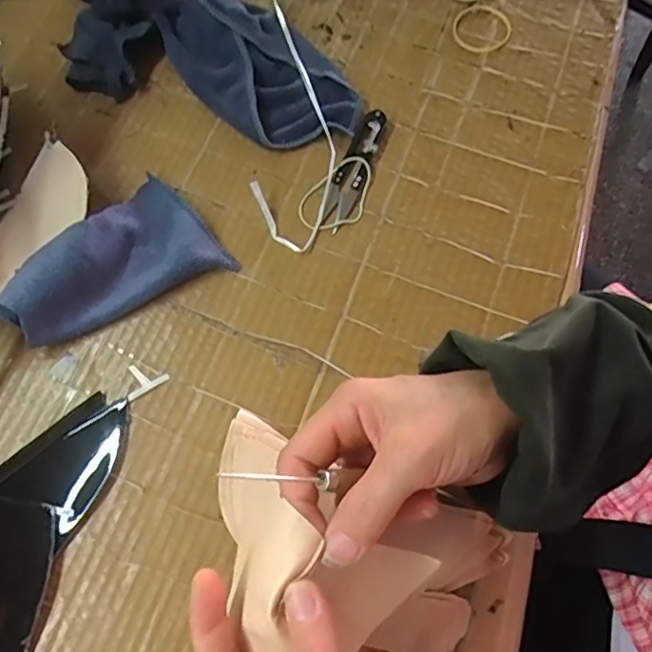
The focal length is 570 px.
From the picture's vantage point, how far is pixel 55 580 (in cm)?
33.9

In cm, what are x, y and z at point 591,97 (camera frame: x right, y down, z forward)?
(21.0, -18.1, 45.4)

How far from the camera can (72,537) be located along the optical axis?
0.346 metres

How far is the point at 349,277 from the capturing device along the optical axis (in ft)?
1.332

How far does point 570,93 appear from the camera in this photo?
456mm

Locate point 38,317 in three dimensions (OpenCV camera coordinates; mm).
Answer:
(-183, -5, 365)

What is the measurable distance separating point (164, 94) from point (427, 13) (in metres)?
0.231

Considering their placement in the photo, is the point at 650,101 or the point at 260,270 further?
the point at 650,101

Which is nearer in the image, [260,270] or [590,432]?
[590,432]

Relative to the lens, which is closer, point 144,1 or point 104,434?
point 104,434

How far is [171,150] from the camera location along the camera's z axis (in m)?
0.443

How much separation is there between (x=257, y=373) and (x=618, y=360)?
8.50 inches

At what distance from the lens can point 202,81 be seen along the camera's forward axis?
0.448 meters

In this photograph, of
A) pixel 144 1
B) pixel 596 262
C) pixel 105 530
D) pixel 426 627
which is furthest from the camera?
pixel 596 262

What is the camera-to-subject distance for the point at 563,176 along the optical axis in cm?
42.9

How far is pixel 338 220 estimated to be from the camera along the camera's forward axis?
1.377 feet

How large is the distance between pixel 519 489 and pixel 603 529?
0.170 metres

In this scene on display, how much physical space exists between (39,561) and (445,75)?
45.0 cm

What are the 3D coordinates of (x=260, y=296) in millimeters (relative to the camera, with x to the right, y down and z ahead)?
(-46, -21, 402)

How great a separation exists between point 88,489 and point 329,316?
0.618 feet

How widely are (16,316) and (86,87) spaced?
0.208 meters

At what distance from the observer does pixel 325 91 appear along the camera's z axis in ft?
1.478

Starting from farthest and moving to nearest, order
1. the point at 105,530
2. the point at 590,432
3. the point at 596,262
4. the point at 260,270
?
1. the point at 596,262
2. the point at 260,270
3. the point at 105,530
4. the point at 590,432
